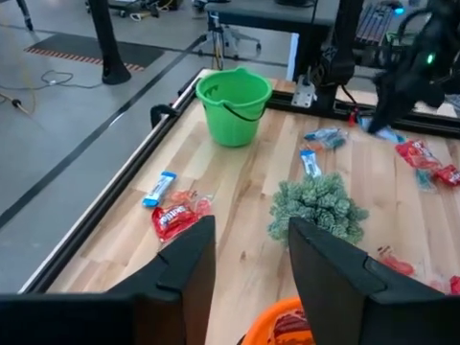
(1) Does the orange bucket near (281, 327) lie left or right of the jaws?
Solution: right
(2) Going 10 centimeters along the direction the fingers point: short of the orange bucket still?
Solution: yes
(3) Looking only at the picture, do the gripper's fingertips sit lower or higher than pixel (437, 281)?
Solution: higher
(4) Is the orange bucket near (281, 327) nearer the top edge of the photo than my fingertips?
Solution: no
